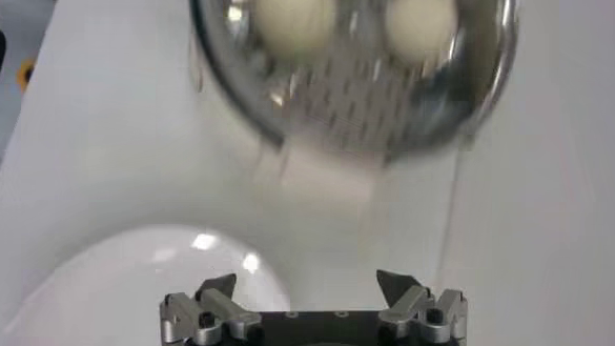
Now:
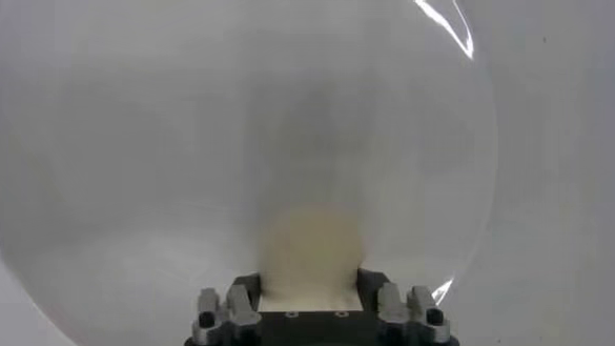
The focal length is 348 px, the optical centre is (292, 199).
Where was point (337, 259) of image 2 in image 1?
out of view
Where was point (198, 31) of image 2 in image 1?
[145, 291]
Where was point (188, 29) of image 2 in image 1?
[140, 289]
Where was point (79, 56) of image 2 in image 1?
[77, 297]
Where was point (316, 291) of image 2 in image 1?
out of view
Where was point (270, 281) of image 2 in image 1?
out of view
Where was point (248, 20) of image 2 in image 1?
[174, 289]
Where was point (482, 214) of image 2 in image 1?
out of view
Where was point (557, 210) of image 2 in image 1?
out of view
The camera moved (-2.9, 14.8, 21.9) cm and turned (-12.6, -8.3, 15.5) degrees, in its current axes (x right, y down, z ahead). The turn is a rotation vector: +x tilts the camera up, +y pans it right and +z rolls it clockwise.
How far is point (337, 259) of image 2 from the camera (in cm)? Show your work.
Same point in image 1: out of view, so can't triangulate
Depth by eye: about 23.8 cm
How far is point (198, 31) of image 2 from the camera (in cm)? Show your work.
Same point in image 1: (145, 291)
Lens distortion: small
Without the rotation = (145, 291) rotated by (12.6, 8.3, -15.5) degrees = (223, 237)
Shift in y = 237 - 31 = 206 px
Pixels from centre = 237 - 199 = 38 px
Depth = (focal length * move down - pixels from centre * move ahead) / shift = (348 * 14.8 - 38 * 21.9) / 206 = (5150.4 - 832.2) / 206 = 4318.2 / 206 = 21.0 cm
